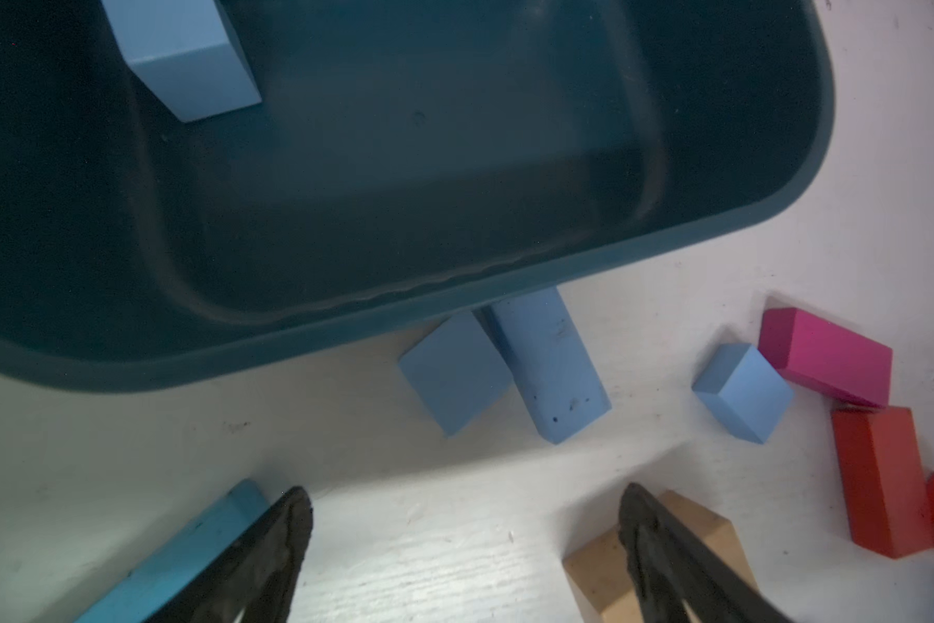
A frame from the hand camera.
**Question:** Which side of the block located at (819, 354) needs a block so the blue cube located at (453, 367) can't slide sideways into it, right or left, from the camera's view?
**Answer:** left

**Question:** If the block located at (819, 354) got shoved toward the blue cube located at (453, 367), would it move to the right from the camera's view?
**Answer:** no

